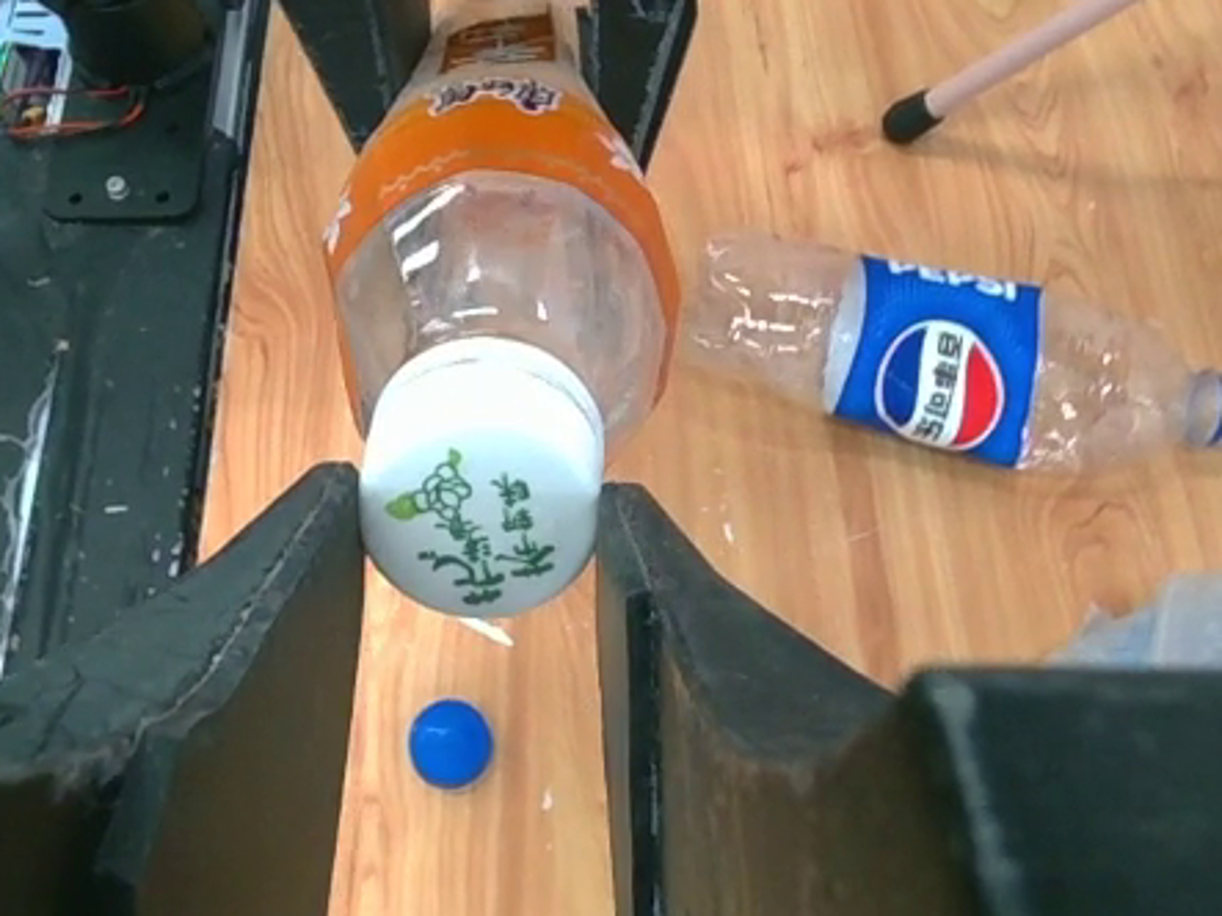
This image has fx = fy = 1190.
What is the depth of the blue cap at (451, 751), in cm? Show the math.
True size: about 3.0 cm
Endpoints: (451, 699), (451, 787)
Size in the image = 787 - 699 = 88 px
Depth = focal length * true size / size in the image = 1190 * 3.0 / 88 = 40.6 cm
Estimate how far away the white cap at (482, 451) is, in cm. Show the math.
True size: about 3.4 cm
Endpoints: (482, 337), (482, 616)
Size in the image = 616 - 337 = 279 px
Depth = focal length * true size / size in the image = 1190 * 3.4 / 279 = 14.5 cm
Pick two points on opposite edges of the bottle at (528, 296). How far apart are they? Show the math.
True size: about 5.2 cm
Endpoints: (337, 322), (674, 278)
Size in the image = sqrt((674 - 337)^2 + (322 - 278)^2) = 340 px
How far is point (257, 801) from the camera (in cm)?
9.4
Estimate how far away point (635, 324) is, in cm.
17.6
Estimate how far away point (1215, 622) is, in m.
0.364
